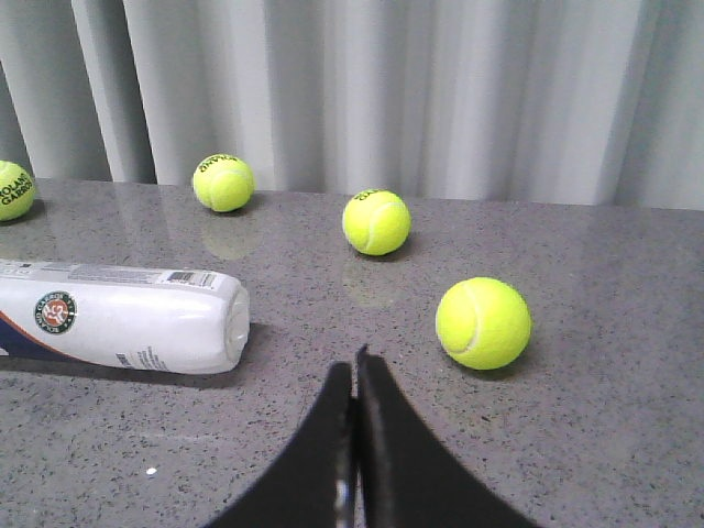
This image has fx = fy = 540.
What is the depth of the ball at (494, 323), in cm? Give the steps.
True size ~ 6.5 cm
Opposite edges: (436, 323), (530, 323)
Size in the image = 530 - 436 = 94 px
Depth = focal length * true size / size in the image = 540 * 6.5 / 94 = 37.3 cm
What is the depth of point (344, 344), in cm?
42.1
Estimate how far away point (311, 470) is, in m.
0.075
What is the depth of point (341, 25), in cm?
60.8
